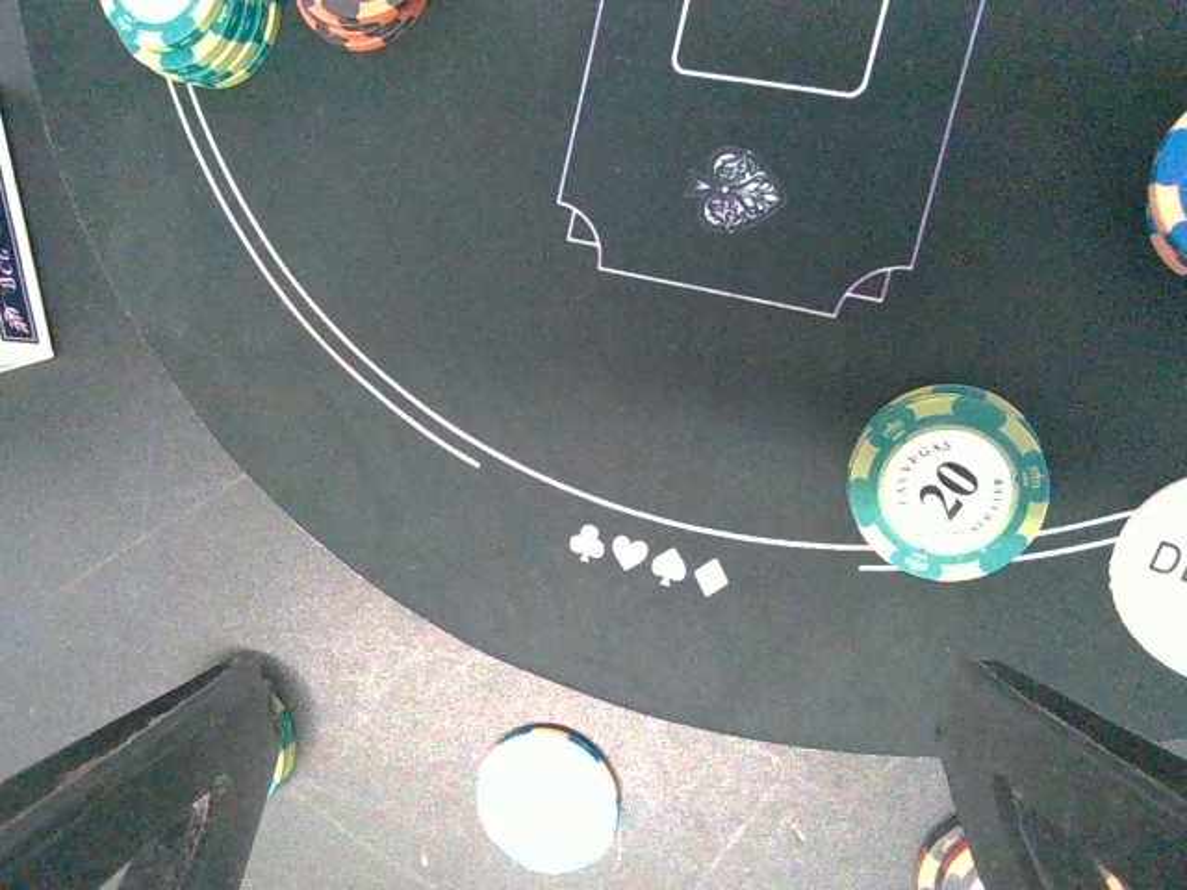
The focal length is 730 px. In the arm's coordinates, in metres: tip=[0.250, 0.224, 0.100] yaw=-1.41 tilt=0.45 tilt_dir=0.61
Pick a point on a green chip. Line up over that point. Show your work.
Green chip: at (950, 483)
Where the gripper would land: (678, 563)
Error right in the picture ≈ 0.059 m
Error up in the picture ≈ 0.023 m
Picture right, in the arm's axes = (cos(yaw), sin(yaw)) = (cos(-1.41), sin(-1.41)) = (0.160, -0.987)
Picture up, in the arm's axes = (-sin(yaw), cos(yaw)) = (0.987, 0.160)
Move = error right · picture right + error up · picture up = 0.059 · (0.160, -0.987) + 0.023 · (0.987, 0.160) = (0.032, -0.055) m
Target = tip + move = (0.250, 0.224) + (0.032, -0.055) = (0.282, 0.169) m
Length of the move = √(0.032² + (-0.055)²) = 0.064 m
Already lined up (within 0.02 m)? 0.064 ≥ 0.02, so no
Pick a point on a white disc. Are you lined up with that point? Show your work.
White disc: at (546, 787)
Where the gripper would land: (678, 563)
Error right in the picture ≈ -0.035 m
Error up in the picture ≈ -0.063 m
Picture right, in the arm's axes = (cos(yaw), sin(yaw)) = (cos(-1.41), sin(-1.41)) = (0.160, -0.987)
Picture up, in the arm's axes = (-sin(yaw), cos(yaw)) = (0.987, 0.160)
Move = error right · picture right + error up · picture up = -0.035 · (0.160, -0.987) + (-0.063) · (0.987, 0.160) = (-0.068, 0.024) m
Target = tip + move = (0.250, 0.224) + (-0.068, 0.024) = (0.182, 0.248) m
Length of the move = √((-0.068)² + 0.024²) = 0.072 m
Lined up (within 0.02 m)? 0.072 ≥ 0.02, so no
